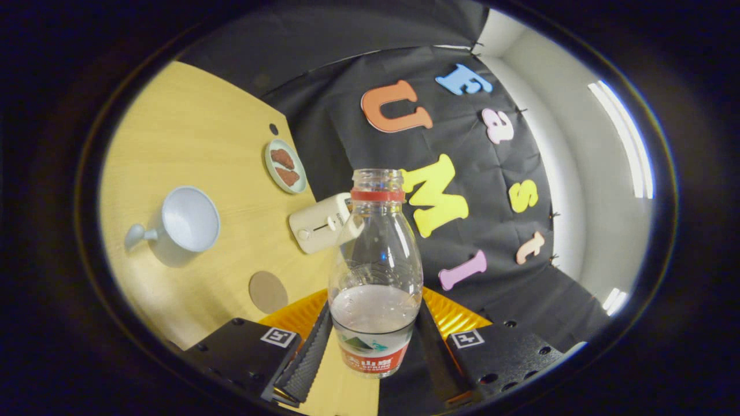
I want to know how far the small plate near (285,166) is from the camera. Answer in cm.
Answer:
~56.6 cm
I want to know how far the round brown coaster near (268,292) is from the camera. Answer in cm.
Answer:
~29.3 cm
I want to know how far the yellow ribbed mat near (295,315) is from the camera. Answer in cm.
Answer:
~9.2 cm
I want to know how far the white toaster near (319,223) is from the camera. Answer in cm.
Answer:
~44.1 cm
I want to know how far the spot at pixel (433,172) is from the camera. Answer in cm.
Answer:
~81.1 cm
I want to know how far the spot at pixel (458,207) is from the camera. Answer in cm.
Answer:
~84.2 cm
